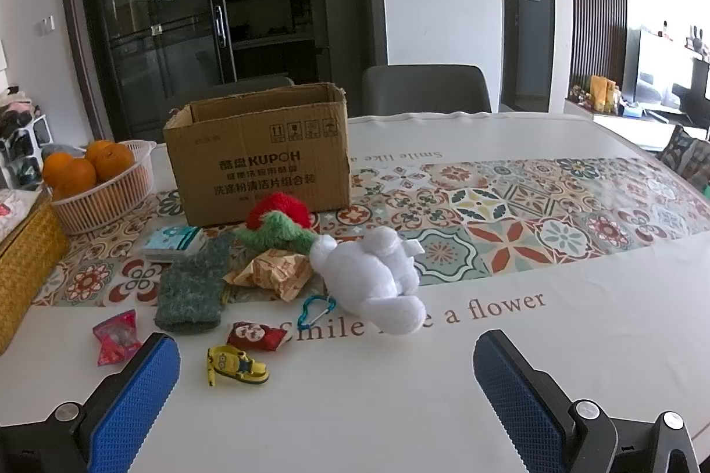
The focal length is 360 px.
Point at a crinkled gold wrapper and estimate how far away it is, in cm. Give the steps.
Position in the image: (275, 272)
Opposite edges: (265, 290), (277, 250)
Apparent span = √((277 − 265)² + (290 − 250)²) = 42 px
Real span ≈ 4.5 cm
Distance from the camera = focal length × real span / apparent span = 360 × 4.5 / 42 = 38.6 cm
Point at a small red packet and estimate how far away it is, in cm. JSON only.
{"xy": [255, 334], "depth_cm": 30.4}
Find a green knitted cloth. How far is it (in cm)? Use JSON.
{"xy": [194, 290], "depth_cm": 35.2}
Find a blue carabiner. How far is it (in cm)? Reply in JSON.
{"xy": [316, 309], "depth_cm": 35.2}
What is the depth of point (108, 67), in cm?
151.1
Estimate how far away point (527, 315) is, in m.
0.310
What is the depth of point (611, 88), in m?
1.888
